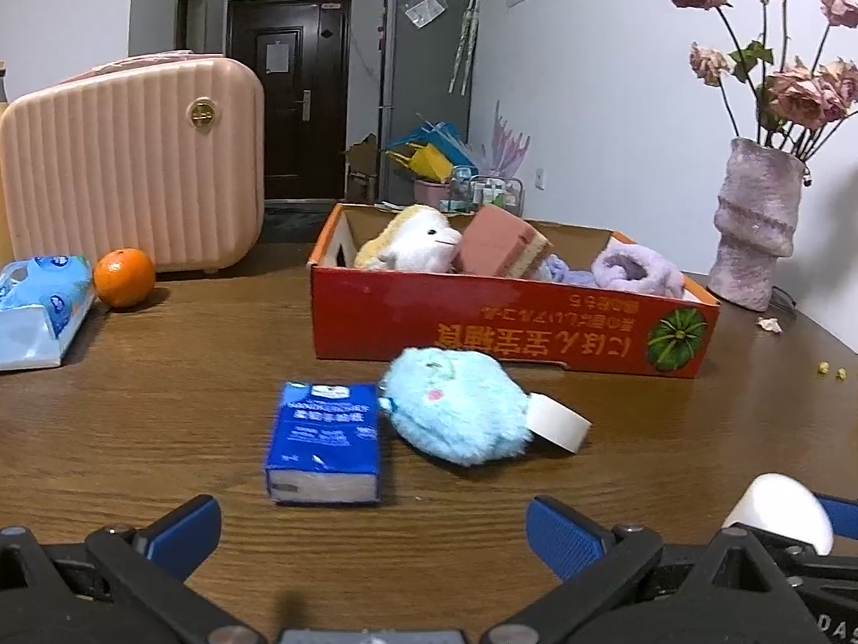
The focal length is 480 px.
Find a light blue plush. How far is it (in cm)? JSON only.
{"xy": [452, 414], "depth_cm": 24.0}
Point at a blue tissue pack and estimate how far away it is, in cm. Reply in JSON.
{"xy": [327, 441], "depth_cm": 23.0}
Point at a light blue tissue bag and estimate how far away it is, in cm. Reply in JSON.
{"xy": [59, 286], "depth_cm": 33.6}
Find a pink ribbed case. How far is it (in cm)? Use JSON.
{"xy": [134, 164], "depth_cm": 40.9}
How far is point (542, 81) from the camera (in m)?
1.615
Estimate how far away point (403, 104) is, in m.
2.613
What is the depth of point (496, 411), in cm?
24.9
